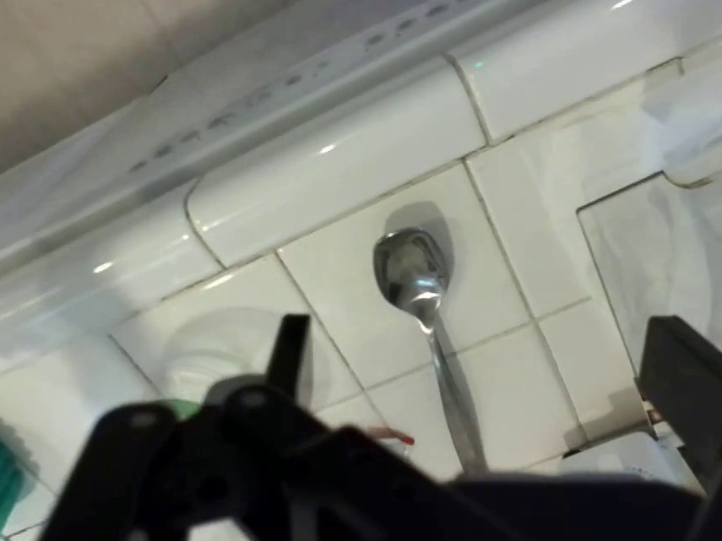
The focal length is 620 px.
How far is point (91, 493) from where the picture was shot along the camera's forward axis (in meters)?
0.091

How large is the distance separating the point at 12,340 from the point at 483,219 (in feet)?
0.893

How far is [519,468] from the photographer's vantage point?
0.422m

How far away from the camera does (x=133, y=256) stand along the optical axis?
33.0cm

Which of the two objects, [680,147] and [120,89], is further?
[120,89]

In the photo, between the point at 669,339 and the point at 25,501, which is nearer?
the point at 669,339

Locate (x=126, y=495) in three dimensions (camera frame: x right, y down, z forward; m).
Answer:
(-0.034, 0.032, 0.090)

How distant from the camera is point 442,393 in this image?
370 millimetres

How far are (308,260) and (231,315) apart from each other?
57mm

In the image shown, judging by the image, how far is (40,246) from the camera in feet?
1.220

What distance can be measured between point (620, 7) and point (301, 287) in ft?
0.686

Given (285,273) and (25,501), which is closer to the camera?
(285,273)

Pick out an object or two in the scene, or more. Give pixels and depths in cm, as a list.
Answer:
- shiny silver metal spoon (418, 286): 32.3 cm

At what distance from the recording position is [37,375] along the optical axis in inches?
14.40

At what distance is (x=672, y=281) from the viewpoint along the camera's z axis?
0.330 metres

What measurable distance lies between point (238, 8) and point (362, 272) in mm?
951

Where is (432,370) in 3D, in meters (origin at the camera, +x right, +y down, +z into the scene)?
(0.044, 0.061, 0.377)

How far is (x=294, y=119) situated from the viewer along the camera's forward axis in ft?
1.101
